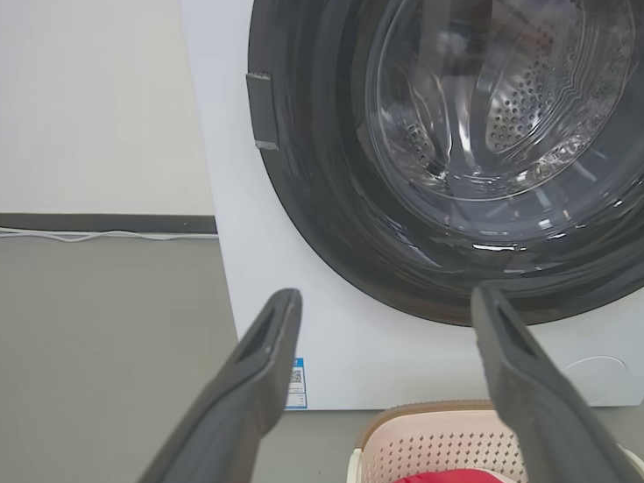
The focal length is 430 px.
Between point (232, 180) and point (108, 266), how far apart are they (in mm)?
729

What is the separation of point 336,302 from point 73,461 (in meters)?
0.44

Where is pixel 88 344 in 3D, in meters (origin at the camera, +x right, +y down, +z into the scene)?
(-0.417, 0.187, 0.846)

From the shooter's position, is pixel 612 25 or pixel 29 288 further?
pixel 29 288

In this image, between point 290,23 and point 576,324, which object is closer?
point 290,23

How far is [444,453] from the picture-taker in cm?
51.6

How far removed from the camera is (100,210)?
124.4 cm

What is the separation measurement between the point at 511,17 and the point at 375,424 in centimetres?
43.9

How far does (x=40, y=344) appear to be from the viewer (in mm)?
856

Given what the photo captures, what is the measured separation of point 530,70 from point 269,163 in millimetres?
267

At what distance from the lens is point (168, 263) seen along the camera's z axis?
1.05 meters

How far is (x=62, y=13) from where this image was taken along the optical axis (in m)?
0.95

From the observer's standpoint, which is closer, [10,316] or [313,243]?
[313,243]

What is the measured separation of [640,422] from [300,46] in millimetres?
695

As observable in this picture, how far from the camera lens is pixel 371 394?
609 millimetres

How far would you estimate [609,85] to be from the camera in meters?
0.38

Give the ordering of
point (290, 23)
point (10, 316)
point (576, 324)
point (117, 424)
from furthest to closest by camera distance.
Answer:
point (10, 316) > point (117, 424) > point (576, 324) > point (290, 23)

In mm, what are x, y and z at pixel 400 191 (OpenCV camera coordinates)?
(82, -52, 443)

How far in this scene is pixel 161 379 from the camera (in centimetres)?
75.8

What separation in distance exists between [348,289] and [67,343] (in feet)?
2.01

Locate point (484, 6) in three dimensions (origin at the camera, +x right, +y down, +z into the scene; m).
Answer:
(0.143, -0.211, 0.364)

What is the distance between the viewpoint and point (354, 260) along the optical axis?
0.46 meters

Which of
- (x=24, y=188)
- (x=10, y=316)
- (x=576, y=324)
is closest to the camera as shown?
(x=576, y=324)
